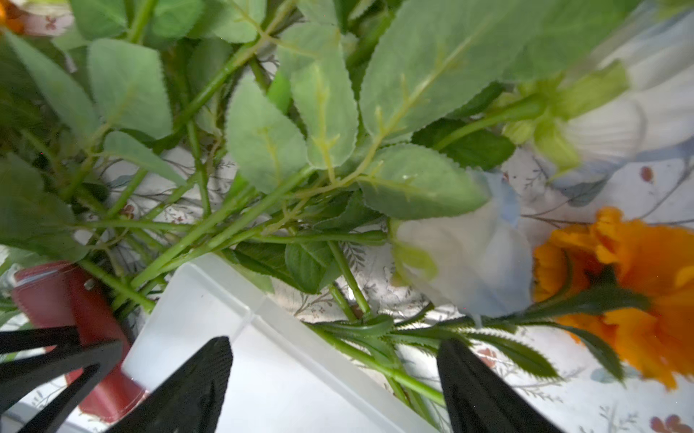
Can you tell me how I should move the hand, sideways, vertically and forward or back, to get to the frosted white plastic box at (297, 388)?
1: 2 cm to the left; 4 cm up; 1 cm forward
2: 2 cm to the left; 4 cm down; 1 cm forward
2
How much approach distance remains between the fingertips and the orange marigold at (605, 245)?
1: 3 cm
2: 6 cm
1
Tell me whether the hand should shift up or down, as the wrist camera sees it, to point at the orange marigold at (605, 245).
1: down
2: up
2
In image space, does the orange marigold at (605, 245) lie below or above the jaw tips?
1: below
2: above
2
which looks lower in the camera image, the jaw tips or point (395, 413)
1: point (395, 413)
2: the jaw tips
1
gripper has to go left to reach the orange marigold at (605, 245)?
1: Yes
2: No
2
